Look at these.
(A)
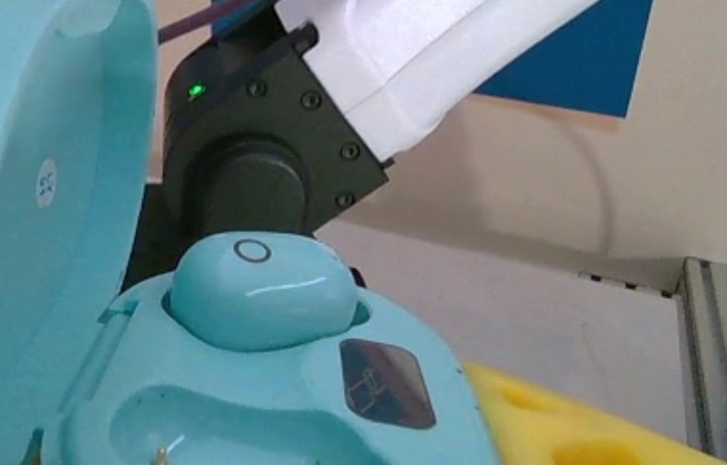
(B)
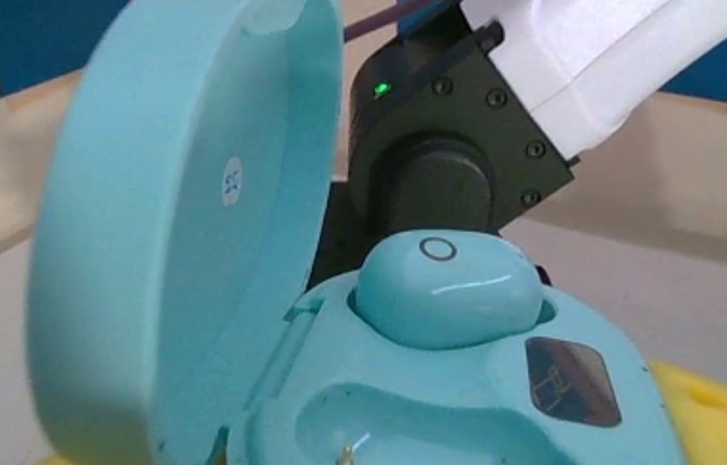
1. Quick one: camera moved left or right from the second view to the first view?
Right.
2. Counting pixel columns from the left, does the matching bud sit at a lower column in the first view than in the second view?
Yes.
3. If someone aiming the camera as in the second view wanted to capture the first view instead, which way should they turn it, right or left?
Right.
